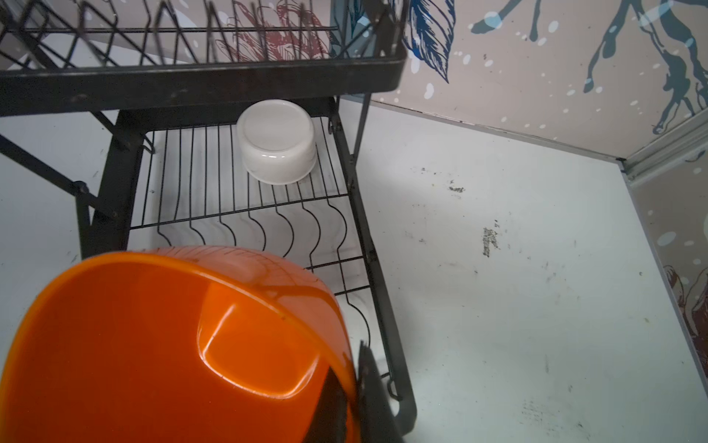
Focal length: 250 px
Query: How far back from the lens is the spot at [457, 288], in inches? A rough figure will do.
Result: 14 inches
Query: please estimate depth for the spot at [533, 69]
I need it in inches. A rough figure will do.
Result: 17 inches
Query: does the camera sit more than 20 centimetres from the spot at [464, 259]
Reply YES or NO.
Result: YES
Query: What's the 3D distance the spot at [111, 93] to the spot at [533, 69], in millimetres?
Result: 553 millimetres
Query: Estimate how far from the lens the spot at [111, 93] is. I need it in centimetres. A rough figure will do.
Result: 11 centimetres
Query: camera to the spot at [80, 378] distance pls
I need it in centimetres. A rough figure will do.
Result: 9 centimetres
